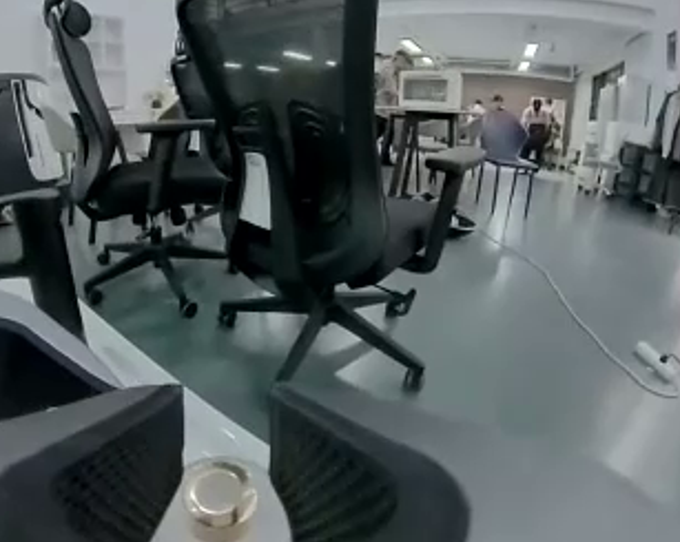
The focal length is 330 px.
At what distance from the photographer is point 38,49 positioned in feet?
5.95

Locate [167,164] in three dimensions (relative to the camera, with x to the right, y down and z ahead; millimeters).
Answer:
(-500, -315, 866)

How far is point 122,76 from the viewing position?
288.6 cm

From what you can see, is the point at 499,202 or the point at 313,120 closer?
the point at 313,120

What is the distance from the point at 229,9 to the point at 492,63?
5457mm

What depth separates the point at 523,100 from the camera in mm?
4709

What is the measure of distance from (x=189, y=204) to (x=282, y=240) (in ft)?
1.86

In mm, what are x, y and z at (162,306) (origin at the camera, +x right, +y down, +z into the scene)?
(-621, 143, 1089)

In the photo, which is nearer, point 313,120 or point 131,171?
point 313,120

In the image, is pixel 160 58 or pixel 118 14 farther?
pixel 160 58

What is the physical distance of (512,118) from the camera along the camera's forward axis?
267.8 centimetres

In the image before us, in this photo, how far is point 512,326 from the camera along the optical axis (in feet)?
4.36

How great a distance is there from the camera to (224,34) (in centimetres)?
53.1

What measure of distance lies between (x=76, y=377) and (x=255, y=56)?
2.013 feet

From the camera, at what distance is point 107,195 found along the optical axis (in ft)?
2.83

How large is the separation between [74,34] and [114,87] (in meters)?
2.95

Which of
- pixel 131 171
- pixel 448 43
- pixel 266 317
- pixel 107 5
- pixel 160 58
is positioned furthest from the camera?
pixel 448 43

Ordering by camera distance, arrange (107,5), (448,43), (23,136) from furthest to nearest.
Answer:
(448,43) → (107,5) → (23,136)

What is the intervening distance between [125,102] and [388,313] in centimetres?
376.2

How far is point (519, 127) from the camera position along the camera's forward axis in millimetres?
2705

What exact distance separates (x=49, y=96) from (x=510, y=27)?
568.8 centimetres

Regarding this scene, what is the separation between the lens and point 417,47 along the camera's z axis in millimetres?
4741

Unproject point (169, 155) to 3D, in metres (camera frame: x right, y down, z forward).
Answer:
(-0.488, -0.340, 0.856)
